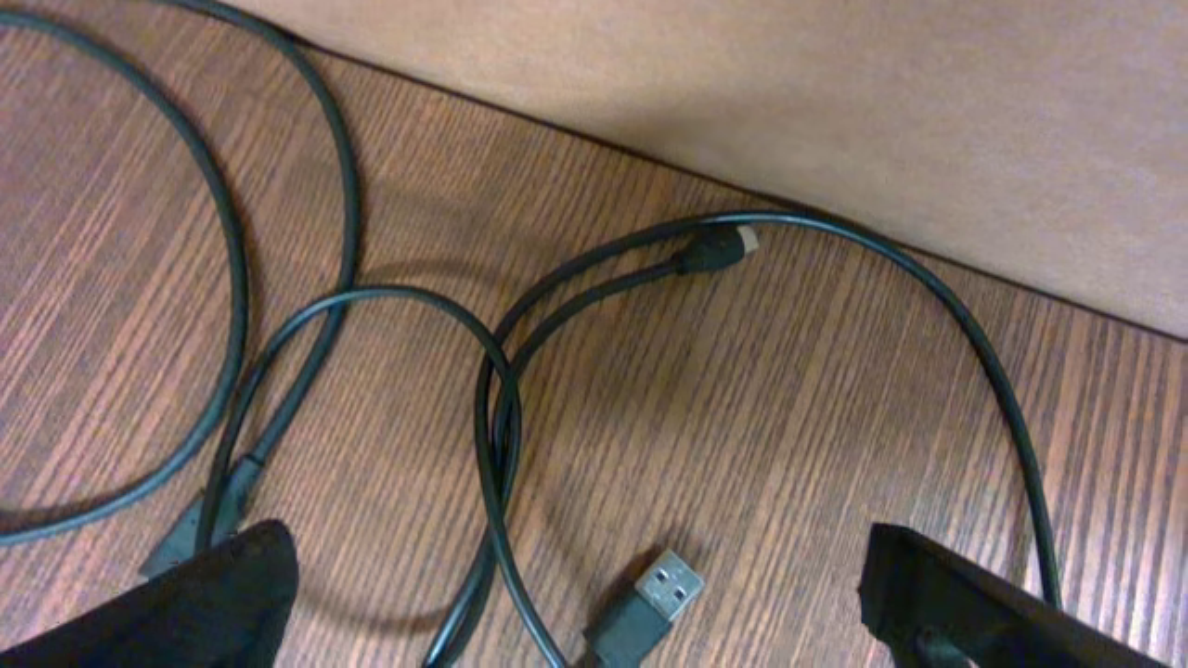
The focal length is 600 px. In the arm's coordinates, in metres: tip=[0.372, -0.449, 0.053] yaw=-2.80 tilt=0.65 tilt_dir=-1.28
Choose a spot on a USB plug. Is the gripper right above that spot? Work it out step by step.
USB plug: at (650, 603)
Going straight down, the gripper lands at: (579, 521)
Error right in the image ≈ 0.017 m
Error up in the image ≈ -0.019 m
Image right, in the arm's axes = (cos(yaw), sin(yaw)) = (cos(-2.80), sin(-2.80)) = (-0.942, -0.335)
Image up, in the arm's axes = (-sin(yaw), cos(yaw)) = (0.335, -0.942)
Move = error right × image right + error up × image up = 0.017 × (-0.942, -0.335) + (-0.019) × (0.335, -0.942) = (-0.022, 0.012) m
Goal = tip + move = (0.372, -0.449) + (-0.022, 0.012) = (0.350, -0.437) m
Distance to move = √((-0.022)² + 0.012²) = 0.025 m
Lined up (within 0.02 m)? 0.025 ≥ 0.02, so no
